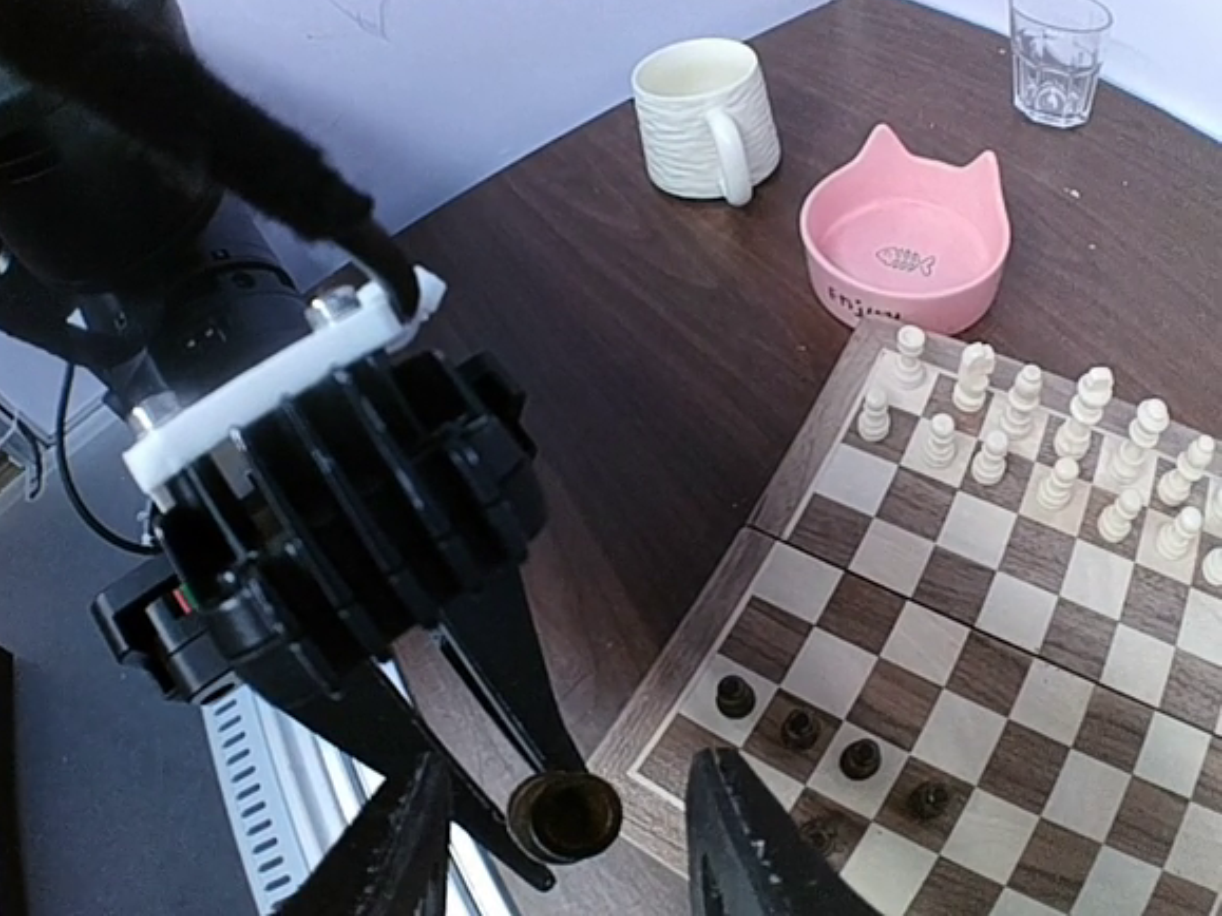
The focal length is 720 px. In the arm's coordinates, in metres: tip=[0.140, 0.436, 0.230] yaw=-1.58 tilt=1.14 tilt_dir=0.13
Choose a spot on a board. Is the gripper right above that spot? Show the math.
Board: pixel (1026, 663)
Where the gripper would land: (569, 787)
Offset right in the image ≈ 0.133 m
Offset up in the image ≈ 0.051 m
Image right, in the arm's axes = (cos(yaw), sin(yaw)) = (cos(-1.58), sin(-1.58)) = (-0.009, -1.000)
Image up, in the arm's axes = (-sin(yaw), cos(yaw)) = (1.000, -0.009)
Move = offset right * image right + offset up * image up = 0.133 * (-0.009, -1.000) + 0.051 * (1.000, -0.009) = (0.050, -0.133) m
New position = tip + move = (0.140, 0.436) + (0.050, -0.133) = (0.190, 0.303) m
Distance to move = sqrt(0.050^2 + (-0.133)^2) = 0.142 m
Lined up (within 0.02 m)? 0.142 >= 0.02, so no
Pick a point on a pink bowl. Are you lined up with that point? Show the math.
Pink bowl: pixel (906, 231)
Where the gripper would land: (569, 787)
Offset right in the image ≈ 0.167 m
Offset up in the image ≈ 0.327 m
Image right, in the arm's axes = (cos(yaw), sin(yaw)) = (cos(-1.58), sin(-1.58)) = (-0.009, -1.000)
Image up, in the arm's axes = (-sin(yaw), cos(yaw)) = (1.000, -0.009)
Move = offset right * image right + offset up * image up = 0.167 * (-0.009, -1.000) + 0.327 * (1.000, -0.009) = (0.325, -0.170) m
New position = tip + move = (0.140, 0.436) + (0.325, -0.170) = (0.465, 0.266) m
Distance to move = sqrt(0.325^2 + (-0.170)^2) = 0.367 m
Lined up (within 0.02 m)? 0.367 >= 0.02, so no
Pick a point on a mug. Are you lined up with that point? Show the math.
Mug: pixel (703, 112)
Where the gripper would land: (569, 787)
Offset right in the image ≈ 0.059 m
Offset up in the image ≈ 0.406 m
Image right, in the arm's axes = (cos(yaw), sin(yaw)) = (cos(-1.58), sin(-1.58)) = (-0.009, -1.000)
Image up, in the arm's axes = (-sin(yaw), cos(yaw)) = (1.000, -0.009)
Move = offset right * image right + offset up * image up = 0.059 * (-0.009, -1.000) + 0.406 * (1.000, -0.009) = (0.405, -0.063) m
New position = tip + move = (0.140, 0.436) + (0.405, -0.063) = (0.545, 0.373) m
Distance to move = sqrt(0.405^2 + (-0.063)^2) = 0.410 m
Lined up (within 0.02 m)? 0.410 >= 0.02, so no
